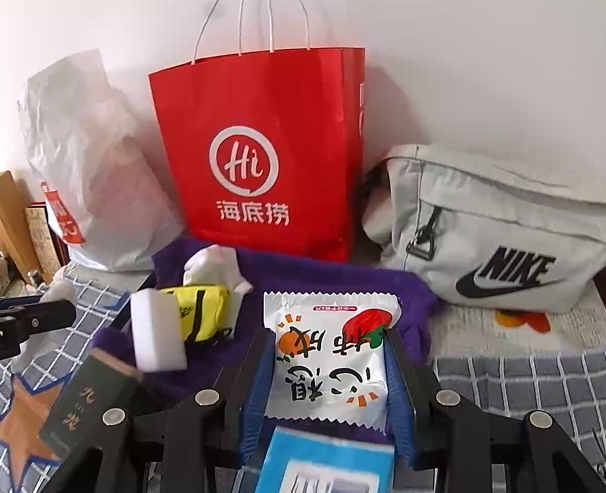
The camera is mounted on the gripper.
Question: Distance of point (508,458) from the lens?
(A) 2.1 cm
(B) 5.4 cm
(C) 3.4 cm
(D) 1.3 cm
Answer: B

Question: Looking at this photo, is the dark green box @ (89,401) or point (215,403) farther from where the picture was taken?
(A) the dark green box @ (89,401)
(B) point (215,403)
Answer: A

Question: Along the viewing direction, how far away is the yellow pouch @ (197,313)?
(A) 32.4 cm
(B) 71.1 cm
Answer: A

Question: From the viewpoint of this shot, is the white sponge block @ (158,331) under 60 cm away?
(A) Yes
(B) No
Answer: A

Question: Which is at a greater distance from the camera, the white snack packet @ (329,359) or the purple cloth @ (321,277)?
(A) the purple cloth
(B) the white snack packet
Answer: A

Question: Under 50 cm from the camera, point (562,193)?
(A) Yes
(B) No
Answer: A

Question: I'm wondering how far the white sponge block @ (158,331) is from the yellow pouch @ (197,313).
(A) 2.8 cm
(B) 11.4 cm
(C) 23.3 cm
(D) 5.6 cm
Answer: D

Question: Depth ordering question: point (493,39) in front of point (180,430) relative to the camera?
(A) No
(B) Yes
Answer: A

